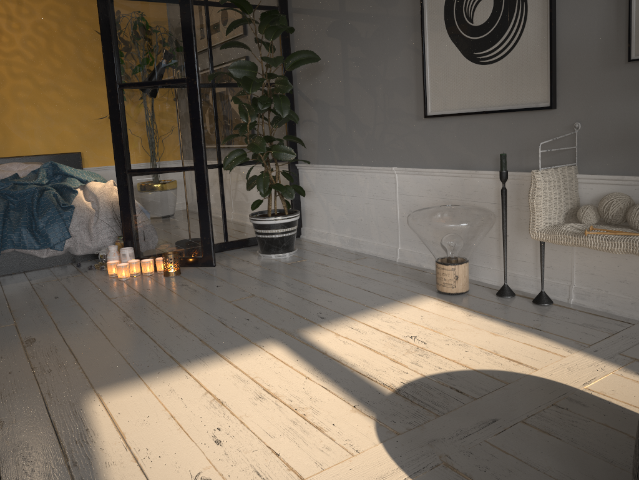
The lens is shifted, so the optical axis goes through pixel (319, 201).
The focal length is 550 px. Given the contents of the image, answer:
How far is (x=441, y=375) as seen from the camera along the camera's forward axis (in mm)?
1895

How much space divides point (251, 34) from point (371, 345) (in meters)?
2.74

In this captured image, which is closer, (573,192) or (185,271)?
(573,192)

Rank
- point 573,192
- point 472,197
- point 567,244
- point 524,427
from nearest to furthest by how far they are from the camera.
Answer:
point 524,427, point 567,244, point 573,192, point 472,197

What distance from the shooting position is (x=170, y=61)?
349 centimetres

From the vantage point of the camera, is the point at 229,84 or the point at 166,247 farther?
the point at 229,84

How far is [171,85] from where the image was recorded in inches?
138

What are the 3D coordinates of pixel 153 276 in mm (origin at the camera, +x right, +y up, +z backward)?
(-1051, -471, -3503)

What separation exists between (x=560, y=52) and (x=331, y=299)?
1.58 m

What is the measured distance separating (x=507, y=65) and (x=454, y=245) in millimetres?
902

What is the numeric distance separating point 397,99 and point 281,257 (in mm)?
1319

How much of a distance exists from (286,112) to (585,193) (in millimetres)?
1843

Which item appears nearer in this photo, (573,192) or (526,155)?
(573,192)

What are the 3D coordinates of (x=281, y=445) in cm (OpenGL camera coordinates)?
(-11, -67, -153)

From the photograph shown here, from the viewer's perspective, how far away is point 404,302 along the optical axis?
2.69 m

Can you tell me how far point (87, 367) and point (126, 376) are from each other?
0.72ft

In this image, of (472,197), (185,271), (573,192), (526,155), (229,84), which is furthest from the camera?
(229,84)

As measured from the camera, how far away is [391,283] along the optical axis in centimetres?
303

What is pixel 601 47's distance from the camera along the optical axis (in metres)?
2.29

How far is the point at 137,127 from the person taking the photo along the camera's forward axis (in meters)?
3.59

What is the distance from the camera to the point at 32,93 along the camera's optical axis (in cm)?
570

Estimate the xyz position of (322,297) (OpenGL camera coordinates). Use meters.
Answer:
(0.01, -0.49, -2.86)

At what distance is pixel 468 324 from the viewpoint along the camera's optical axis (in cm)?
236
